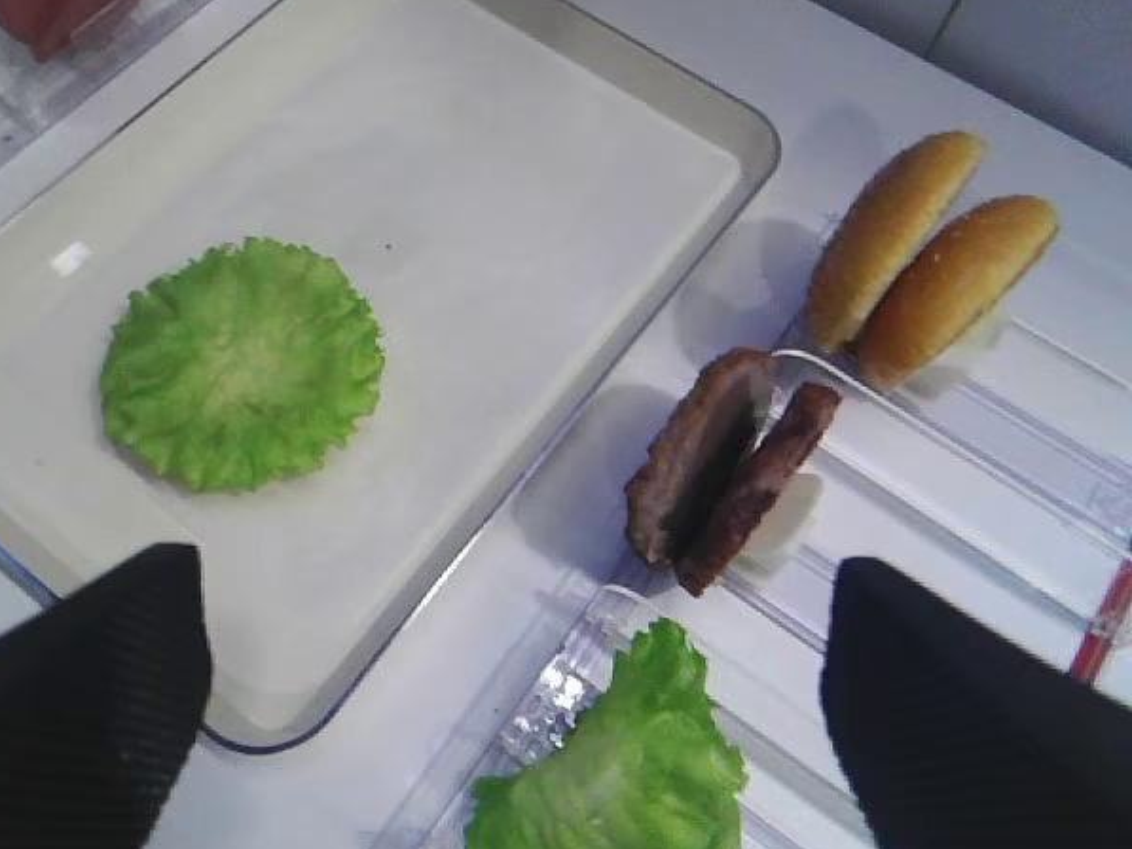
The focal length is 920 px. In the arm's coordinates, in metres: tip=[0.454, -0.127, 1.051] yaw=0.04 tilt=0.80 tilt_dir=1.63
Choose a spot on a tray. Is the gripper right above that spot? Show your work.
Tray: pixel (511, 171)
Going straight down, the gripper lands at: (527, 741)
Offset right in the picture ≈ -0.011 m
Offset up in the picture ≈ 0.265 m
Picture right, in the arm's axes = (cos(yaw), sin(yaw)) = (cos(0.04), sin(0.04)) = (0.999, 0.040)
Picture up, in the arm's axes = (-sin(yaw), cos(yaw)) = (-0.040, 0.999)
Move = offset right * picture right + offset up * picture up = -0.011 * (0.999, 0.040) + 0.265 * (-0.040, 0.999) = (-0.022, 0.264) m
New position = tip + move = (0.454, -0.127) + (-0.022, 0.264) = (0.432, 0.137) m
Length of the move = sqrt((-0.022)^2 + 0.264^2) = 0.265 m
Lined up (within 0.02 m)? 0.265 >= 0.02, so no
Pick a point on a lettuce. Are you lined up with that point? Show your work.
Lettuce: pixel (245, 361)
Going straight down, the gripper lands at: (527, 741)
Offset right in the picture ≈ -0.120 m
Offset up in the picture ≈ 0.148 m
Picture right, in the arm's axes = (cos(yaw), sin(yaw)) = (cos(0.04), sin(0.04)) = (0.999, 0.040)
Picture up, in the arm's axes = (-sin(yaw), cos(yaw)) = (-0.040, 0.999)
Move = offset right * picture right + offset up * picture up = -0.120 * (0.999, 0.040) + 0.148 * (-0.040, 0.999) = (-0.126, 0.143) m
New position = tip + move = (0.454, -0.127) + (-0.126, 0.143) = (0.328, 0.016) m
Length of the move = sqrt((-0.126)^2 + 0.143^2) = 0.191 m
Lined up (within 0.02 m)? 0.191 >= 0.02, so no
